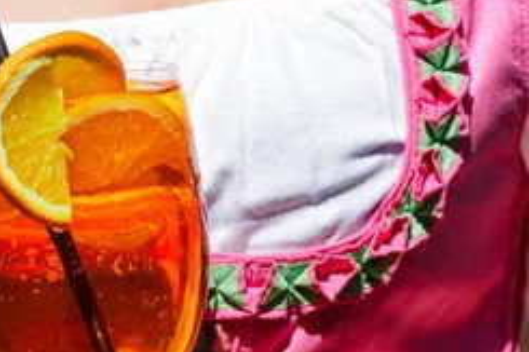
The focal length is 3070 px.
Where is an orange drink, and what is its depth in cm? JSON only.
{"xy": [111, 251], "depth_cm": 98.9}
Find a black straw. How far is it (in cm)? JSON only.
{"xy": [3, 52], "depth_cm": 101.1}
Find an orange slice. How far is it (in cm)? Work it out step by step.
Position in the image: (42, 117)
Opposite edges: (14, 204), (72, 31)
Apparent span = √((72 − 14)² + (204 − 31)²) = 182 px
Real span ≈ 5.8 cm
Distance from the camera = focal length × real span ÷ apparent span = 3070 × 5.8 ÷ 182 = 97.8 cm
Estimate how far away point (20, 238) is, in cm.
99.3
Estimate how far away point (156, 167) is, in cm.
98.3
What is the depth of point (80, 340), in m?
0.998
